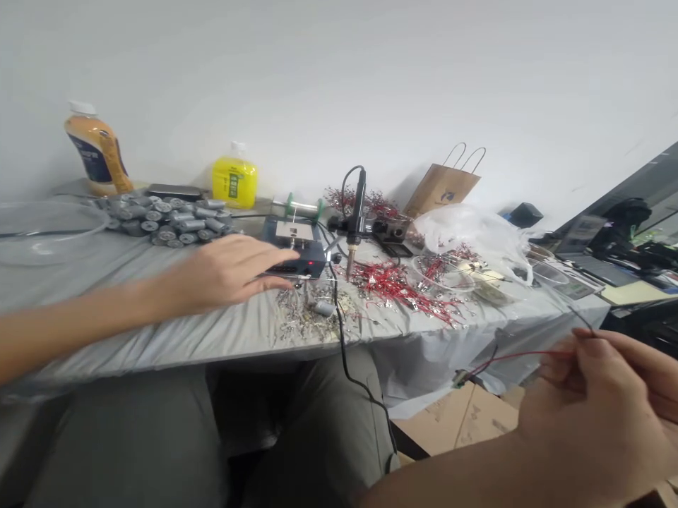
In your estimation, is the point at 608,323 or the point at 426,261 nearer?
the point at 426,261

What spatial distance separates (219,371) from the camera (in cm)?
84.4

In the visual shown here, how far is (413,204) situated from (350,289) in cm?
50.5

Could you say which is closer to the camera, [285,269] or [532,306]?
[285,269]

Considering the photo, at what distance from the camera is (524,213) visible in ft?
3.124

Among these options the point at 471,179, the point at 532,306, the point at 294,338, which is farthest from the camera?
the point at 471,179

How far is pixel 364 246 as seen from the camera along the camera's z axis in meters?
0.595

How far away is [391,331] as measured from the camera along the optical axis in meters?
0.363

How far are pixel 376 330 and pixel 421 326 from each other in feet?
0.295

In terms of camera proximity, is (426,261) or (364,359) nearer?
(364,359)

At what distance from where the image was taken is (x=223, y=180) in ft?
1.777

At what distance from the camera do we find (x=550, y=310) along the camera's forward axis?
1.868 ft

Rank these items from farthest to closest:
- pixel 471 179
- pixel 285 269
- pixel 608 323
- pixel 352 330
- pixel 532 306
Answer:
pixel 608 323 → pixel 471 179 → pixel 532 306 → pixel 285 269 → pixel 352 330

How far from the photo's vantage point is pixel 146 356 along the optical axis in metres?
0.247

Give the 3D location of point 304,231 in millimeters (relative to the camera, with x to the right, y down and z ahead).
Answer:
(-62, -53, 403)

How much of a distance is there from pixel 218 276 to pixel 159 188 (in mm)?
552

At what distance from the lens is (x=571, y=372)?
0.160 metres

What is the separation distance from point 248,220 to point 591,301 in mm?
1057

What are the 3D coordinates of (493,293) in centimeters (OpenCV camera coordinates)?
(36.3, 12.2, 51.7)

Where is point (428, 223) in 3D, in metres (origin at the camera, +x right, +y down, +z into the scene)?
(0.221, -0.098, 0.544)

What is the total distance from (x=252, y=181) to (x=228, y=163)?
6.7cm

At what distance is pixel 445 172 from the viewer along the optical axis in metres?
0.658

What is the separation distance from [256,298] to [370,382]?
0.302 m
